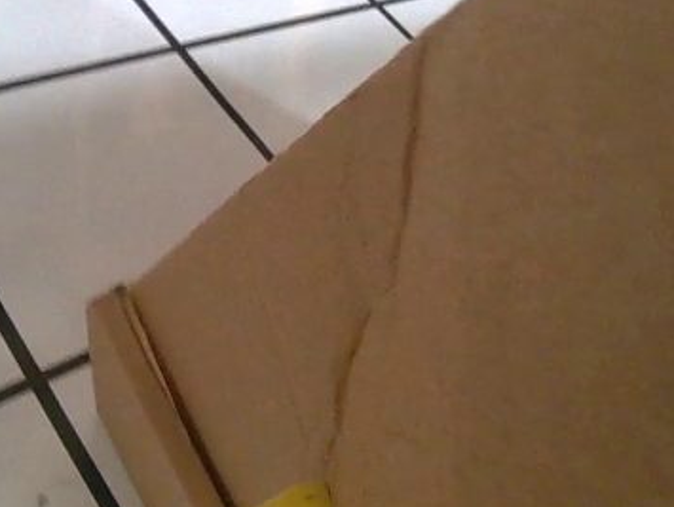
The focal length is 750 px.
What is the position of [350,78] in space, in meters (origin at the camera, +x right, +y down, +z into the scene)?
(0.005, -0.067, 0.291)

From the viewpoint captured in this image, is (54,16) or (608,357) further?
(54,16)

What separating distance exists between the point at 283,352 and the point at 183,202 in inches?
5.43

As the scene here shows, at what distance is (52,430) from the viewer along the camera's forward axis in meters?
0.17

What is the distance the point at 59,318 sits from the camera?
0.19m

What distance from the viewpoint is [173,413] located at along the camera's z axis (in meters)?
0.14

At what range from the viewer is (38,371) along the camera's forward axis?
0.18m

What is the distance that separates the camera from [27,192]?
0.704 ft

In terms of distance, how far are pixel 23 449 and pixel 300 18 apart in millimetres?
205

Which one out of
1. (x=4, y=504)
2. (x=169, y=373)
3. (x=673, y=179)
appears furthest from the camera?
(x=4, y=504)

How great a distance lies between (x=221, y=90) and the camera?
0.872 feet

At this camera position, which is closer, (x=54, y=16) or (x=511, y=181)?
(x=511, y=181)

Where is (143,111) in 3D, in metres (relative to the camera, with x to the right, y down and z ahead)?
(-0.064, -0.047, 0.248)

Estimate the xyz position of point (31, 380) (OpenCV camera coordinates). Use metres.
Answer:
(-0.075, 0.031, 0.181)

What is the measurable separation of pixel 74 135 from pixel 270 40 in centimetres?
9.3

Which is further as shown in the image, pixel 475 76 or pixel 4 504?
pixel 4 504

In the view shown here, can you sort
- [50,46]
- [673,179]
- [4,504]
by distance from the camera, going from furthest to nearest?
1. [50,46]
2. [4,504]
3. [673,179]

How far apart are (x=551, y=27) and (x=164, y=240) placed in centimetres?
17.7

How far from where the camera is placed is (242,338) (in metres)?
0.11

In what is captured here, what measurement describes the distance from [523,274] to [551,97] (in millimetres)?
13

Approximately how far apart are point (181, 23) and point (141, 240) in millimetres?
106

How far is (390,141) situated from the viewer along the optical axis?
0.07 m

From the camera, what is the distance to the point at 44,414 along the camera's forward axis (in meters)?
0.18
